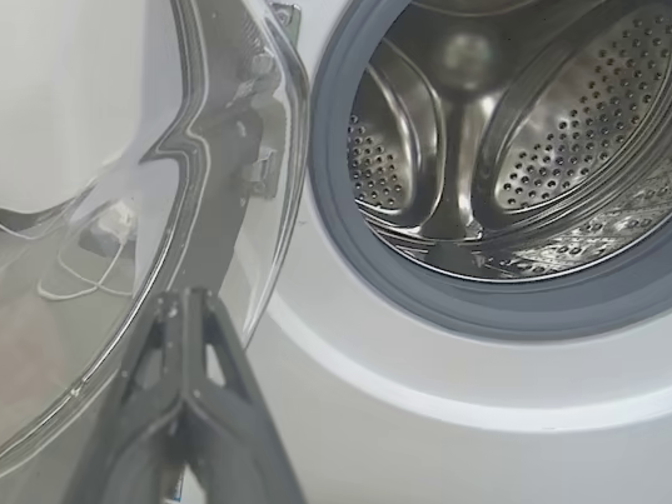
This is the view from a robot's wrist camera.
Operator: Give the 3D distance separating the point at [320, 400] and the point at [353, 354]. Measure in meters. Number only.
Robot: 0.053
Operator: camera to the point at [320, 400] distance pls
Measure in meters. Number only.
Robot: 0.570
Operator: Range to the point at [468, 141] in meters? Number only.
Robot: 0.877
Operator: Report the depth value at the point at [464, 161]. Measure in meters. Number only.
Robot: 0.890
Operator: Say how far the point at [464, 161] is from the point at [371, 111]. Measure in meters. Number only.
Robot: 0.145
